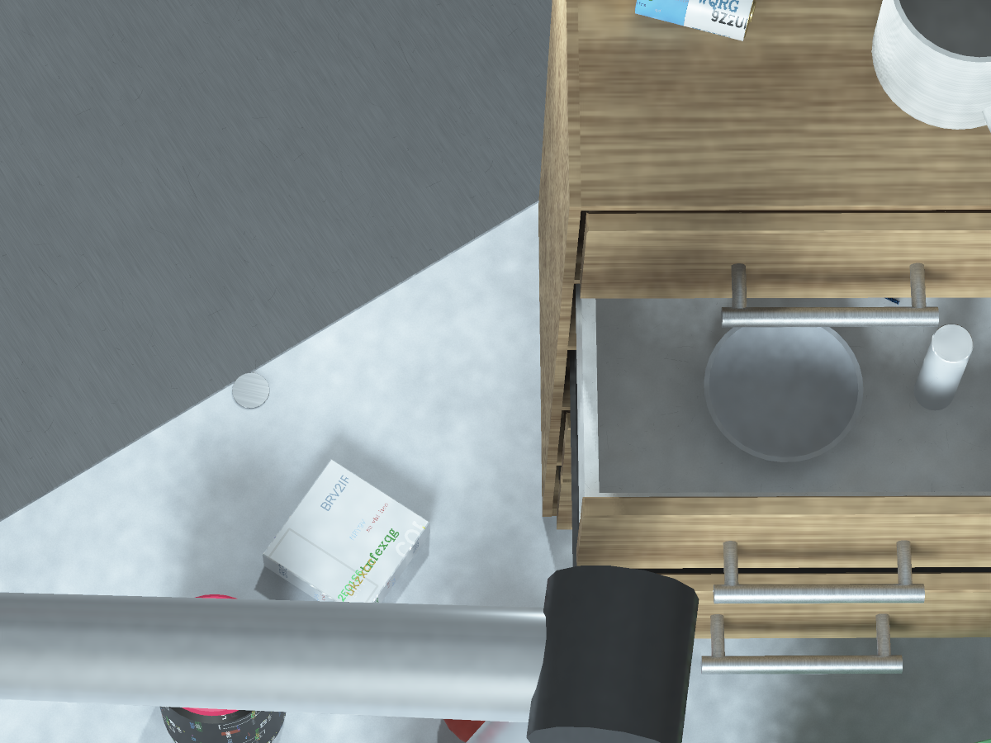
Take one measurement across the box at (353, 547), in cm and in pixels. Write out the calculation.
Physical size ≈ 8.3 cm
Edge pixels: (295, 510), (398, 577)
Size in the image = √((398 − 295)² + (577 − 510)²) = 123 px
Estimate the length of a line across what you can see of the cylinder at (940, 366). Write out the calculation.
Physical size ≈ 2.3 cm
Edge pixels: (924, 360), (962, 374)
Size in the image = √((962 − 924)² + (374 − 360)²) = 40 px
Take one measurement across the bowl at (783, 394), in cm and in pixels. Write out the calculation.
Physical size ≈ 9.2 cm
Edge pixels: (704, 394), (862, 394)
Size in the image = 862 − 704 = 158 px
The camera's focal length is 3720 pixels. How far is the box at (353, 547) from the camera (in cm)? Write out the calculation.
Distance from the camera = focal length × physical size / size in the image = 3720 × 8.3 / 123 = 251.0 cm
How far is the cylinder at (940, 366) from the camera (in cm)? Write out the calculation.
Distance from the camera = focal length × physical size / size in the image = 3720 × 2.3 / 40 = 213.9 cm
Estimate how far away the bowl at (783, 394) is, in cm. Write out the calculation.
Distance from the camera = focal length × physical size / size in the image = 3720 × 9.2 / 158 = 216.6 cm
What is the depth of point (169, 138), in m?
3.351
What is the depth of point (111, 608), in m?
1.902
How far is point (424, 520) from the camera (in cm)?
248.4
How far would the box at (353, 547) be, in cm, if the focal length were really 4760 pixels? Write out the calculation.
Distance from the camera = focal length × physical size / size in the image = 4760 × 8.3 / 123 = 321.2 cm
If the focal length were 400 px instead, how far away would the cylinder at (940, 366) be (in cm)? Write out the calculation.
Distance from the camera = focal length × physical size / size in the image = 400 × 2.3 / 40 = 23.0 cm
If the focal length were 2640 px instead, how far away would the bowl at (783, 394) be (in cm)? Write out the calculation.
Distance from the camera = focal length × physical size / size in the image = 2640 × 9.2 / 158 = 153.7 cm
